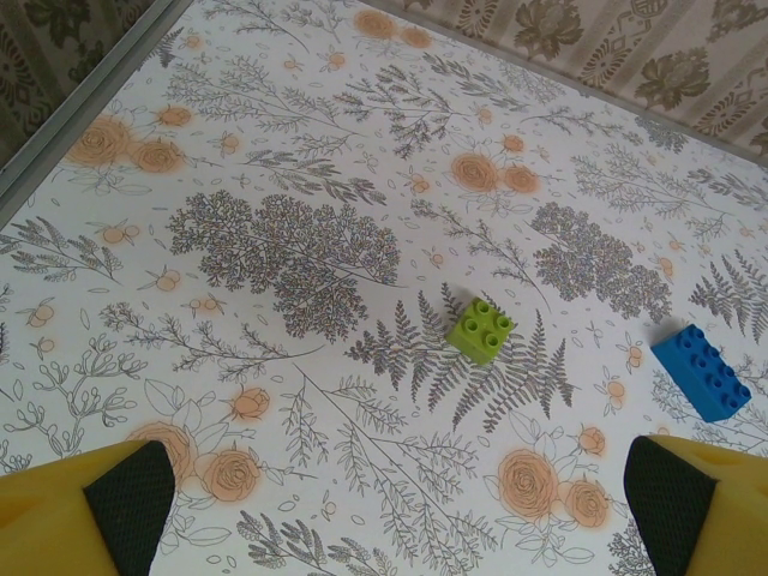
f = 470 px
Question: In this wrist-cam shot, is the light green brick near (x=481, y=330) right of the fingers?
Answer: Yes.

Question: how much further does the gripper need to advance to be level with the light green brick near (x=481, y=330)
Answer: 7.5 in.

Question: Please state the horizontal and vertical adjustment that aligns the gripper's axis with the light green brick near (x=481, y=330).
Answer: Right: 2.3 in, then down: 3.3 in.

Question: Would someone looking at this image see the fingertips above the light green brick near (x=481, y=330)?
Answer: No.

